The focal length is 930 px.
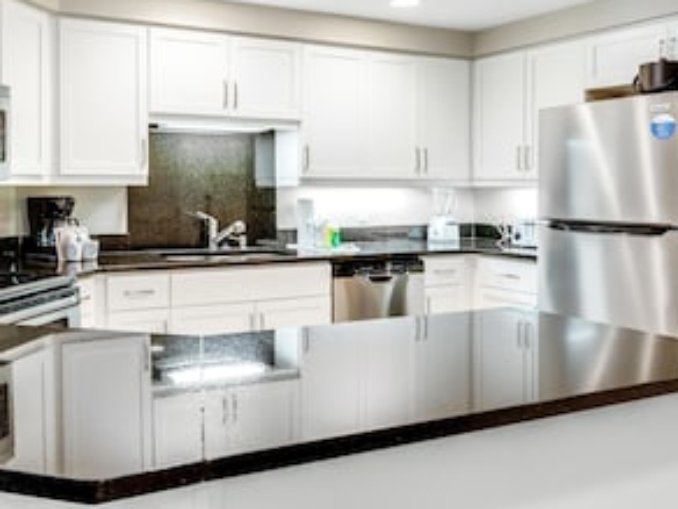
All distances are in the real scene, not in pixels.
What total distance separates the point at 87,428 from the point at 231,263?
11.0ft

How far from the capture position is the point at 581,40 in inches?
198

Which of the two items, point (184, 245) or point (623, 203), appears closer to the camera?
point (623, 203)

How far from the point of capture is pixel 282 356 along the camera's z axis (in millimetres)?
1623

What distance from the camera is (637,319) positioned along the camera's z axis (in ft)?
12.9

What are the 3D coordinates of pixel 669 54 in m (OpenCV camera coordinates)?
(1.50, -0.90, 4.55)

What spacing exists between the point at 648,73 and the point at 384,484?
10.6 feet

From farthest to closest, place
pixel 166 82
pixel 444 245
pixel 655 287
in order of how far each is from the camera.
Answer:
pixel 444 245
pixel 166 82
pixel 655 287

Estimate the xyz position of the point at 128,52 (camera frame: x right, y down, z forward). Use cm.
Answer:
(-101, -96, 446)

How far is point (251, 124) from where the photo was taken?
4915mm

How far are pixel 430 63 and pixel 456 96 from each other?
0.84 ft

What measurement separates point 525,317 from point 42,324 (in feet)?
6.45

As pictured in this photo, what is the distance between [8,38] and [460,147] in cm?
280

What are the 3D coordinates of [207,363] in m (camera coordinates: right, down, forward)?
(-0.22, 0.18, 1.55)

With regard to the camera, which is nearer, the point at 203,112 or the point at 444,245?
the point at 203,112

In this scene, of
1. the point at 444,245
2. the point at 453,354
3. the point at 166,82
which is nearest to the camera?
the point at 453,354

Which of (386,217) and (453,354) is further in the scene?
(386,217)

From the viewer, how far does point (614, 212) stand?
4002 mm

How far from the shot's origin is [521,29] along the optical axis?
540cm

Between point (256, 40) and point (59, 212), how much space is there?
4.45 ft

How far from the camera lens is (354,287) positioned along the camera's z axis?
4.91m

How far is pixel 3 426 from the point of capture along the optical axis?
1148mm

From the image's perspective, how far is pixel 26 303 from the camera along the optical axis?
3.28m
